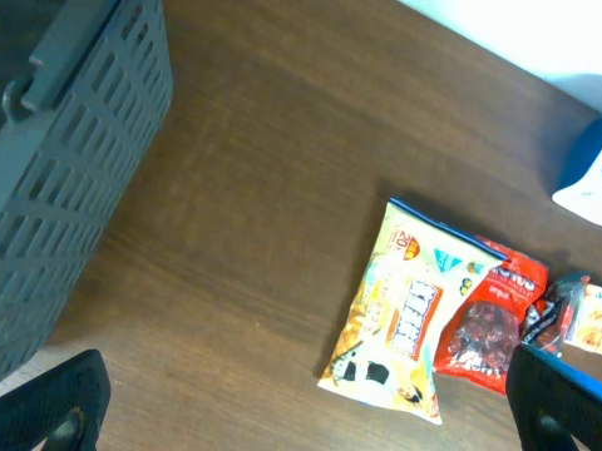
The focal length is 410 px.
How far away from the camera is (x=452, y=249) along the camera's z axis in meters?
0.429

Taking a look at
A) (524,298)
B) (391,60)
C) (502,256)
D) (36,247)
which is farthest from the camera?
(391,60)

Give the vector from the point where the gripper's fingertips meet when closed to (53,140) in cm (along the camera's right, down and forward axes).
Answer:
(-14.2, -8.2, 13.8)

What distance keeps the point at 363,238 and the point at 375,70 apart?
8.09 inches

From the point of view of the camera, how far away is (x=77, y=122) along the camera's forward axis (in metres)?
0.252

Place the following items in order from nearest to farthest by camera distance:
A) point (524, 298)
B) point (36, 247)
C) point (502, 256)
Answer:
point (36, 247) → point (502, 256) → point (524, 298)

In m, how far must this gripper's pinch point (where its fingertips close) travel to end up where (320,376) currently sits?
0.381

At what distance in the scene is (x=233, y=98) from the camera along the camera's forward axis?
0.472m

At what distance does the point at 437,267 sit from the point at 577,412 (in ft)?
1.212

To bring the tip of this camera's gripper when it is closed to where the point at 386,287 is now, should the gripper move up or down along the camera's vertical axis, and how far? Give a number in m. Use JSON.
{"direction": "down", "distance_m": 0.033}

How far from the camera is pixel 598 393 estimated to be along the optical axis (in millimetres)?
69

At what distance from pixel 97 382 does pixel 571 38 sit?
22.14 inches

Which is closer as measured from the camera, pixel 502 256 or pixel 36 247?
pixel 36 247

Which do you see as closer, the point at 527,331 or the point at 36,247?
the point at 36,247

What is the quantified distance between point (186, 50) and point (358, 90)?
0.674 feet

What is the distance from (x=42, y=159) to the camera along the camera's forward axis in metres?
0.229

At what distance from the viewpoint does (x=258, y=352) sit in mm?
447

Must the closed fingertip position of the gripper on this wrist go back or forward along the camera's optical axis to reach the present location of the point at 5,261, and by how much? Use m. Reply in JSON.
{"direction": "forward", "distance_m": 0.150}

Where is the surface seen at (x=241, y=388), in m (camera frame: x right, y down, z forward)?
(-0.064, 0.177, 0.442)

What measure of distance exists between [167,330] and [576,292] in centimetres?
45.7

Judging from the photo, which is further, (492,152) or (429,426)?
(492,152)

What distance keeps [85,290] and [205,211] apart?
0.490 ft

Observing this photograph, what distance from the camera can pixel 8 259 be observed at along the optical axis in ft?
0.809

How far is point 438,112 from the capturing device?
496mm

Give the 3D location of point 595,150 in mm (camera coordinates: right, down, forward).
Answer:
(338, -86, 455)

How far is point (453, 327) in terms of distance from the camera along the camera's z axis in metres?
0.442

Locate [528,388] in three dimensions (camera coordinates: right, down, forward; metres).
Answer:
(0.049, 0.035, 0.086)
